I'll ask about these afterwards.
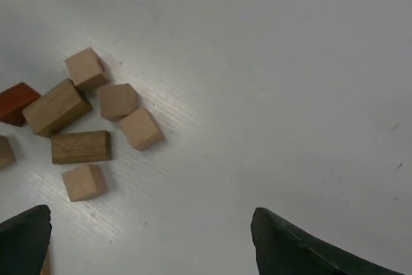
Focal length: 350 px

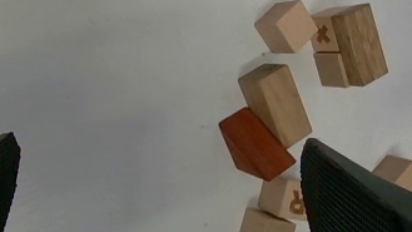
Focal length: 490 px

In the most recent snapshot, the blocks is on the right.
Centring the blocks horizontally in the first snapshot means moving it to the right.
